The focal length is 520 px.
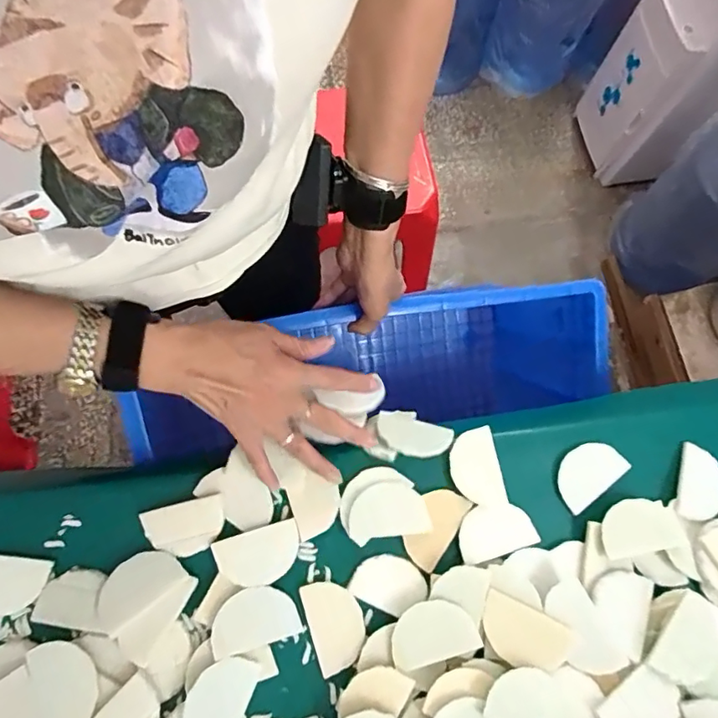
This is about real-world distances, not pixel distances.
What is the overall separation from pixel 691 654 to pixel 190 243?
464 mm

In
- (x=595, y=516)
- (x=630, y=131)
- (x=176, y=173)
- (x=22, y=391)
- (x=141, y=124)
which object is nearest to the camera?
(x=141, y=124)

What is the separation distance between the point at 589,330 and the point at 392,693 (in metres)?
0.44

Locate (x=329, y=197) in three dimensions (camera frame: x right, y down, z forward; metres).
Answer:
(-0.025, -0.133, 0.431)

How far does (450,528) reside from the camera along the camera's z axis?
44.7 cm

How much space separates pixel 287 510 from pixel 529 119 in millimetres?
1411

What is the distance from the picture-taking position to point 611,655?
0.39m

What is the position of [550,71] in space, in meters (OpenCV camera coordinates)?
(0.498, -0.748, 1.357)

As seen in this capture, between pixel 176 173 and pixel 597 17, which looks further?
pixel 597 17

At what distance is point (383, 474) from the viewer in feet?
1.50

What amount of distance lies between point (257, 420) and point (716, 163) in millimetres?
1127

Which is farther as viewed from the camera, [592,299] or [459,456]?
[592,299]

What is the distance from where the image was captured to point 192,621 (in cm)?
41.9

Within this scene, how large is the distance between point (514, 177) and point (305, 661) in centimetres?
130.0

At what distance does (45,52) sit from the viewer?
6.22 inches

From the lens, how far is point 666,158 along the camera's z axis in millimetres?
1356

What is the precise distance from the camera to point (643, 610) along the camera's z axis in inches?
16.53

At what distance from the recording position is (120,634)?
1.311 ft

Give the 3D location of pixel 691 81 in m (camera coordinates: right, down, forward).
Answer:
(0.692, -0.577, 1.086)

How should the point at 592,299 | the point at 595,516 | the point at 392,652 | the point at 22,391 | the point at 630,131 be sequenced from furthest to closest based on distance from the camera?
the point at 630,131 → the point at 22,391 → the point at 592,299 → the point at 595,516 → the point at 392,652

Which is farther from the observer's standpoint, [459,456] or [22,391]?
[22,391]

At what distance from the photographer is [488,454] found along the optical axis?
0.47 metres

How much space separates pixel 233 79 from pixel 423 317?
2.043 ft
